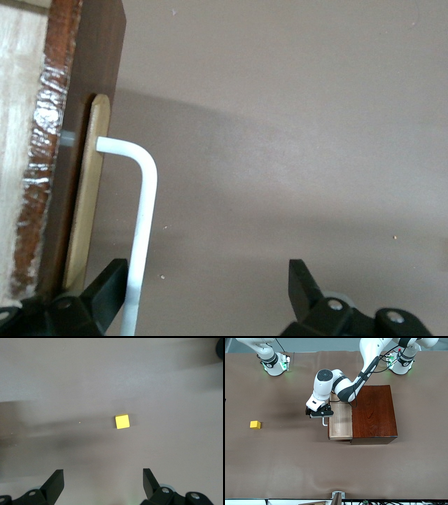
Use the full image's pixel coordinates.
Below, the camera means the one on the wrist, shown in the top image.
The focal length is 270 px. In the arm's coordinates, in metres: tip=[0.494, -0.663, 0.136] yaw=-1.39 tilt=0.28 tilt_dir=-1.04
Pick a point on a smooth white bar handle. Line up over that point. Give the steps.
Smooth white bar handle: pixel (144, 210)
Where the gripper would land: (184, 227)
Error right in the image ≈ -0.034 m
Error up in the image ≈ 0.045 m
Image right, in the arm's axes = (cos(yaw), sin(yaw)) = (cos(-1.39), sin(-1.39)) = (0.180, -0.984)
Image up, in the arm's axes = (-sin(yaw), cos(yaw)) = (0.984, 0.180)
Move = error right × image right + error up × image up = -0.034 × (0.180, -0.984) + 0.045 × (0.984, 0.180) = (0.038, 0.042) m
Target = tip + move = (0.494, -0.663) + (0.038, 0.042) = (0.532, -0.621) m
Distance to move = √(0.038² + 0.042²) = 0.057 m
Lined up already (within 0.02 m)? 0.057 ≥ 0.02, so no
